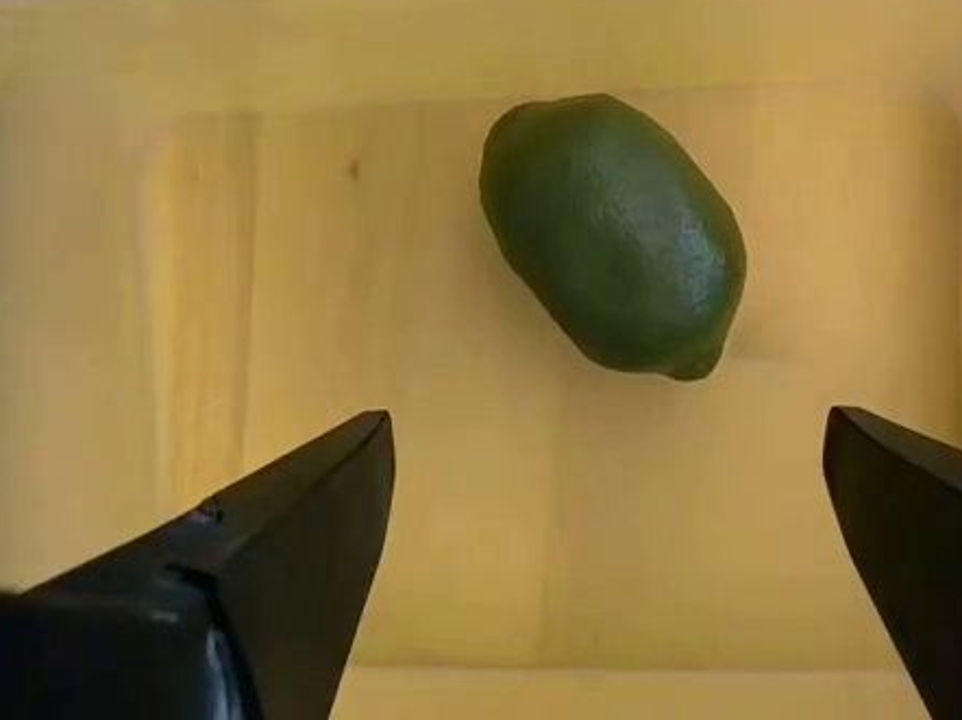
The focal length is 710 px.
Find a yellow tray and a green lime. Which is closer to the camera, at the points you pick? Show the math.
Yellow tray: at (556, 481), depth: about 20.7 cm
Green lime: at (610, 231), depth: about 15.5 cm
Depths: 15.5 < 20.7
Answer: green lime
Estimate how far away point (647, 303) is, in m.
0.16
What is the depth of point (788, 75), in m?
0.19
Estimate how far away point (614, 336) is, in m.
0.16
